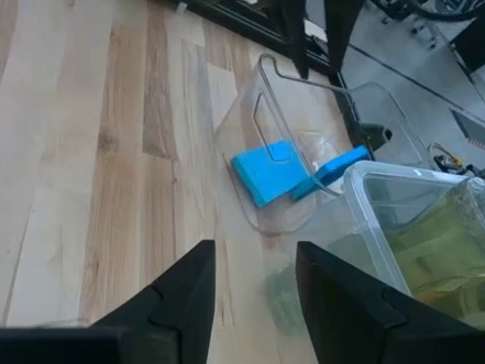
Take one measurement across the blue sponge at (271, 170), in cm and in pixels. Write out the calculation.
Physical size ≈ 6.4 cm
Edge pixels: (258, 147), (284, 193)
Size in the image = sqrt((284 - 258)^2 + (193 - 147)^2) = 53 px
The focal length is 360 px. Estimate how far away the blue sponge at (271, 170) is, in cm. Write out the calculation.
Distance = focal length * physical size / size in the image = 360 * 6.4 / 53 = 43.5 cm
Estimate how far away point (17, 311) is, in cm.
23.2
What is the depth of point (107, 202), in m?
0.305
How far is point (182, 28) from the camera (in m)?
0.501
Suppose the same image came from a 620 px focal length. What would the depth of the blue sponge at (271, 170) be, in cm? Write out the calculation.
Distance = focal length * physical size / size in the image = 620 * 6.4 / 53 = 74.9 cm
